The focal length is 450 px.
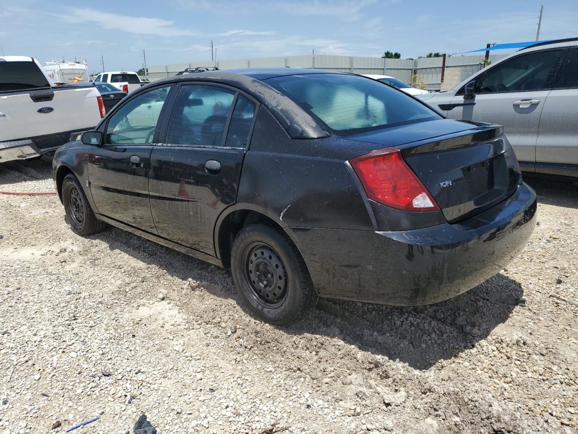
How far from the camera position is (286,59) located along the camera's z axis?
31000mm

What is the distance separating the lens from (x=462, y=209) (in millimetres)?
2490

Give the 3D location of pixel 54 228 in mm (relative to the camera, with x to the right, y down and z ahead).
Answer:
(-2727, 129, 5216)

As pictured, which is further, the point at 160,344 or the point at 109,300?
the point at 109,300

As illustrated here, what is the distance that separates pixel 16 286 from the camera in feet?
12.2

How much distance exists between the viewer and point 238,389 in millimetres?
2504

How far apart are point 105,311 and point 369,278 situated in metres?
2.04

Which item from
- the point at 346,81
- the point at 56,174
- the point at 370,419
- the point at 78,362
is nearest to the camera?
the point at 370,419

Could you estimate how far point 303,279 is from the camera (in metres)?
2.72

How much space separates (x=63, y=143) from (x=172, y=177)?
18.1 ft

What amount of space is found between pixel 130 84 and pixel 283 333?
907 inches

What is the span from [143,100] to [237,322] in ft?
7.04

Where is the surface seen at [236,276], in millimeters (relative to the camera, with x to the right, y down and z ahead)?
(-365, 417, 3151)

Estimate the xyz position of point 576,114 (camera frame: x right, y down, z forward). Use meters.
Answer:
(3.27, -1.16, 5.11)

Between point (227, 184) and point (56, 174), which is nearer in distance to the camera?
point (227, 184)

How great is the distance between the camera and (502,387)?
7.88 feet

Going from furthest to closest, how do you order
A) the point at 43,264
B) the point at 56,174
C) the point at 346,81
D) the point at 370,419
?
the point at 56,174 > the point at 43,264 > the point at 346,81 > the point at 370,419

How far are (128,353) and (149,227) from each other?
1292mm

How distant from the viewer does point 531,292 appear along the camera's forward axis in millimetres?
3333

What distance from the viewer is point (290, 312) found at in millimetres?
2838

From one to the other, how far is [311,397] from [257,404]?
291mm

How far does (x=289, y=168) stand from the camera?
8.63 ft

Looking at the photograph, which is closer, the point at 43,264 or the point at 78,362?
the point at 78,362
